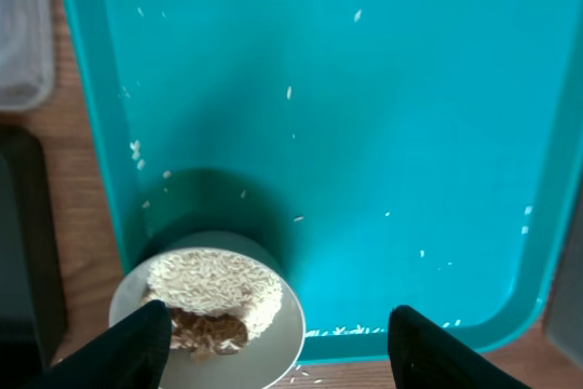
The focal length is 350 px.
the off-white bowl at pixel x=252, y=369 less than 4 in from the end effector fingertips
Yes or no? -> No
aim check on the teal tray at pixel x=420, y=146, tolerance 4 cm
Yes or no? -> No
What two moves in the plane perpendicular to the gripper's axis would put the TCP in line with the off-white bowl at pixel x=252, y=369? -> 0.8 in to the left and 5.9 in down
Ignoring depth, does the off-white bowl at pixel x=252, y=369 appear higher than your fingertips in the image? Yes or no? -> No
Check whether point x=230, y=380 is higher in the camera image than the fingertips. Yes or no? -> No
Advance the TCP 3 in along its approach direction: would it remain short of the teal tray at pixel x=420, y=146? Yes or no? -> Yes
